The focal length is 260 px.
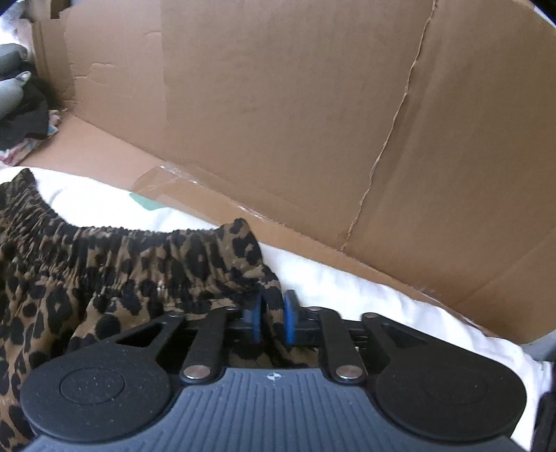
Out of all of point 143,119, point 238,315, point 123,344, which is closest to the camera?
point 123,344

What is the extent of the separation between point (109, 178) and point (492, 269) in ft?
1.177

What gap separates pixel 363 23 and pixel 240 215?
0.177 meters

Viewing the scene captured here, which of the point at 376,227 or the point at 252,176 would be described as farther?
the point at 252,176

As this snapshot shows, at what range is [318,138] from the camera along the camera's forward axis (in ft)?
0.469

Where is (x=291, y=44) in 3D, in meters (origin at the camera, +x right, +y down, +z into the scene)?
(0.007, -0.102, 0.108)

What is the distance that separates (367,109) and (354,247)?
4.09 inches

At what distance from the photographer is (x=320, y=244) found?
206mm

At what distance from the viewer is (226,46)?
13.0 centimetres

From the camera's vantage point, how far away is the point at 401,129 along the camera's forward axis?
0.350 feet

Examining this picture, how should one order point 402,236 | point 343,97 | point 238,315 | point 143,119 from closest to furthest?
point 238,315 < point 343,97 < point 402,236 < point 143,119

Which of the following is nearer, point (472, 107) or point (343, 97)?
point (472, 107)

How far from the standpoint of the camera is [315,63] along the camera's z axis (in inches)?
4.32

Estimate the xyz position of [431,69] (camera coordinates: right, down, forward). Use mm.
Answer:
(64, -70, 75)

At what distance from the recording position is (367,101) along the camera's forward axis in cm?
10.8

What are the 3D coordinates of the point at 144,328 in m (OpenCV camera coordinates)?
(-0.045, 0.030, 0.074)

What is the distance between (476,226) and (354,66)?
0.104 meters

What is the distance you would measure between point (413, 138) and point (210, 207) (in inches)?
6.98

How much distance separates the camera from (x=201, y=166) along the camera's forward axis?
0.230 m

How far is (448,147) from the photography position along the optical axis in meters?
0.095

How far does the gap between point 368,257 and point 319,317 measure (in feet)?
0.367

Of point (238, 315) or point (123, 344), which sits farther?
point (238, 315)

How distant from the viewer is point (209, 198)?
0.234 m
